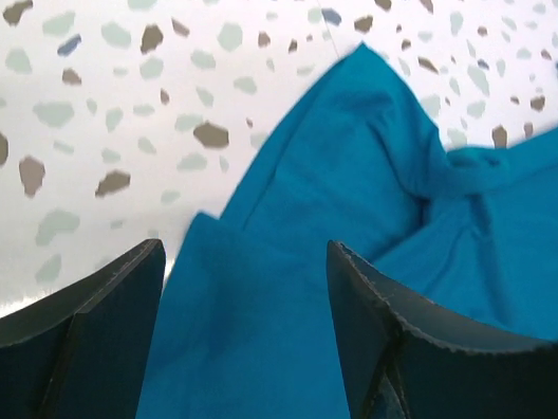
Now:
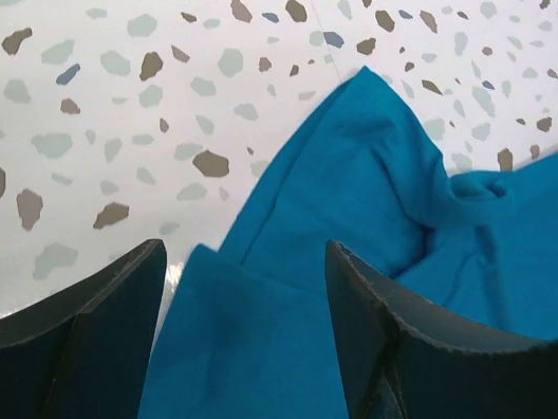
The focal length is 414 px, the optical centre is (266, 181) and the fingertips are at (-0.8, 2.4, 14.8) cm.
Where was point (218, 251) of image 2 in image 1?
[219, 218]
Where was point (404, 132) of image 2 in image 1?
[401, 108]
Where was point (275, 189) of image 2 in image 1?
[274, 161]
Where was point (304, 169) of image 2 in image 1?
[303, 142]
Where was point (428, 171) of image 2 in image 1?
[424, 146]
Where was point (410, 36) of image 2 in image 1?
[407, 15]
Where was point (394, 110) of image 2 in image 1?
[391, 86]
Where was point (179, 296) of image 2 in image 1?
[179, 264]
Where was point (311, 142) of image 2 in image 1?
[309, 115]
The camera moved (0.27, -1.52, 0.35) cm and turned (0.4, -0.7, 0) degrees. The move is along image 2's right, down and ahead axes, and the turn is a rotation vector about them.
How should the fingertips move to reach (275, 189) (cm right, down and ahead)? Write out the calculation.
In image 1: (274, 161)
Lens distortion: small
Corrected for the turn = (274, 161) rotated by (-0.4, 0.7, 0) degrees = (279, 164)
Shift in y = 164 - 189 = -25 px
Pixels from centre = 164 - 181 = -17 px
Depth = (focal length * move down - pixels from centre * move ahead) / shift = (414 * (-1.52) - (-17) * 0.35) / (-25) = (-629.28 - (-5.95)) / (-25) = -623.33 / (-25) = 24.9 cm
Right of the camera = (x - centre x) * depth / focal length = (275 - 266) * 24.9 / 414 = 0.5 cm
Down from the camera = (y - centre y) * depth / focal length = (189 - 181) * 24.9 / 414 = 0.5 cm
Offset = (right, down, depth) - fingertips = (0.5, 0.5, 24.9) - (-0.8, 2.4, 14.8) = (1.3, -1.9, 10.1) cm
Between the fingers? no
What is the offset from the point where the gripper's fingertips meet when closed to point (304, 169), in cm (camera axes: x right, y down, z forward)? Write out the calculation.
In image 1: (303, 142)
Lens distortion: small
Corrected for the turn = (303, 142) rotated by (-0.4, 0.7, 0) degrees = (308, 145)
Shift in y = 145 - 169 = -24 px
Pixels from centre = 145 - 181 = -36 px
Depth = (focal length * move down - pixels from centre * move ahead) / shift = (414 * (-1.52) - (-36) * 0.35) / (-24) = (-629.28 - (-12.6)) / (-24) = -616.68 / (-24) = 25.7 cm
Right of the camera = (x - centre x) * depth / focal length = (304 - 266) * 25.7 / 414 = 2.4 cm
Down from the camera = (y - centre y) * depth / focal length = (169 - 181) * 25.7 / 414 = -0.7 cm
Offset = (right, down, depth) - fingertips = (2.4, -0.7, 25.7) - (-0.8, 2.4, 14.8) = (3.2, -3.1, 10.9) cm
Between the fingers? no
